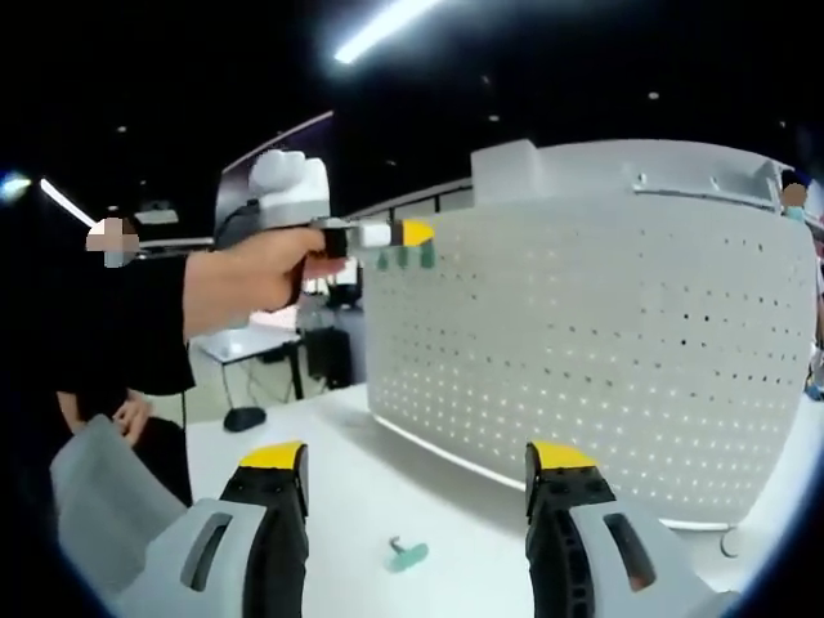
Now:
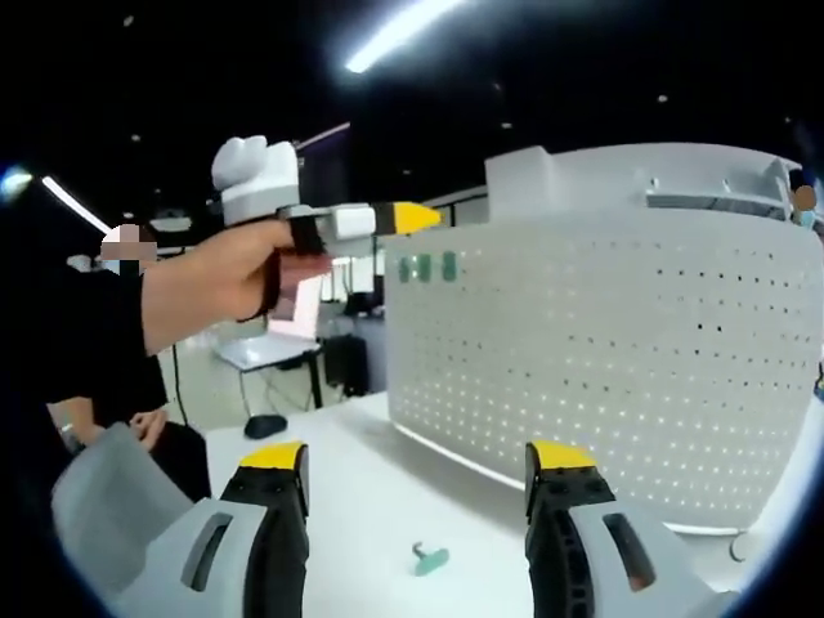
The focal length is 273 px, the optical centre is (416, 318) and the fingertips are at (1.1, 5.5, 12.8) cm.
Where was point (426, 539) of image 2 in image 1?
[404, 534]
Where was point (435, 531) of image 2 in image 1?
[414, 525]
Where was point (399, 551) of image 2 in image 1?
[377, 546]
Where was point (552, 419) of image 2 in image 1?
[533, 410]
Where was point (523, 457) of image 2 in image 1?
[515, 453]
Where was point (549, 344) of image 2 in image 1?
[529, 332]
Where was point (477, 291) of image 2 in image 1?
[455, 278]
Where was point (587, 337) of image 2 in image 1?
[569, 326]
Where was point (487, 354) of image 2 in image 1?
[465, 343]
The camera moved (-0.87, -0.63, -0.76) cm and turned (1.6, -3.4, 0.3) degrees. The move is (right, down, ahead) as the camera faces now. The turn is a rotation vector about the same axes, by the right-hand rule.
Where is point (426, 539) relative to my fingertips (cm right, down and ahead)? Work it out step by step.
Match in image 1: (404, 534)
Lens distortion: too large to triangulate
Estimated depth ≈ 24.0 cm
Right of the camera ≈ 1.3 cm
Down from the camera ≈ 25.9 cm
Offset = (right, down, depth) - fingertips = (1.3, 25.9, 24.0) - (1.1, 5.5, 12.8) = (0.2, 20.4, 11.2) cm
Is that point where the fingertips would close? no
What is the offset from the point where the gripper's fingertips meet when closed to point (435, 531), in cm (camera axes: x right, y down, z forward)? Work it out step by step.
Match in image 1: (414, 525)
Lens distortion: too large to triangulate
Estimated depth ≈ 25.4 cm
Right of the camera ≈ 2.4 cm
Down from the camera ≈ 25.6 cm
Offset = (right, down, depth) - fingertips = (2.4, 25.6, 25.4) - (1.1, 5.5, 12.8) = (1.3, 20.1, 12.6) cm
Is that point where the fingertips would close? no
